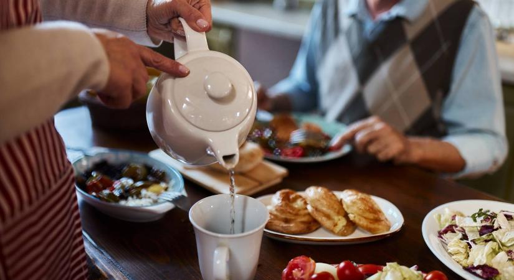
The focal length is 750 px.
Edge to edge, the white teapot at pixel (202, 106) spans 16.0 cm.
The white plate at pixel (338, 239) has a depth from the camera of 101.5 cm.
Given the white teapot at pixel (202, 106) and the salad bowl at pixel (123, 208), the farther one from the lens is the salad bowl.
